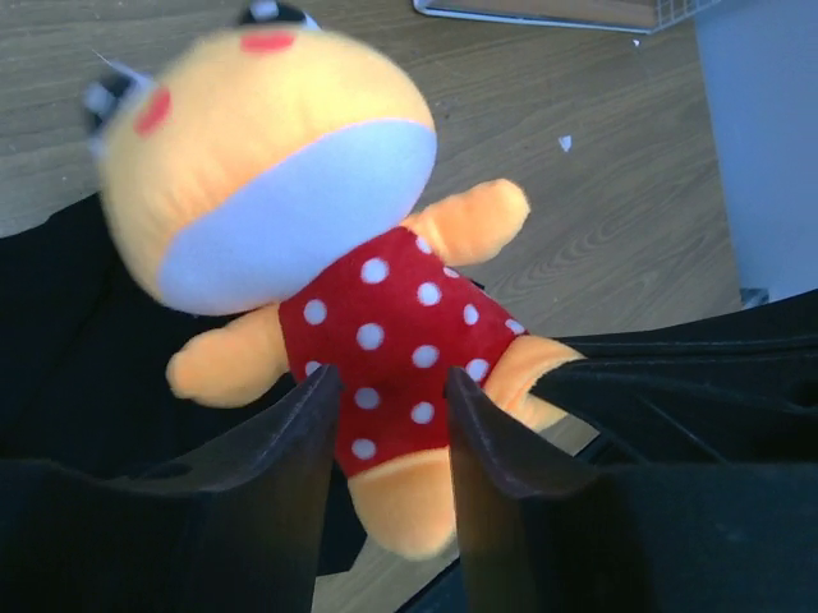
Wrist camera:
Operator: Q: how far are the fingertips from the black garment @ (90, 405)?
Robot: 198 mm
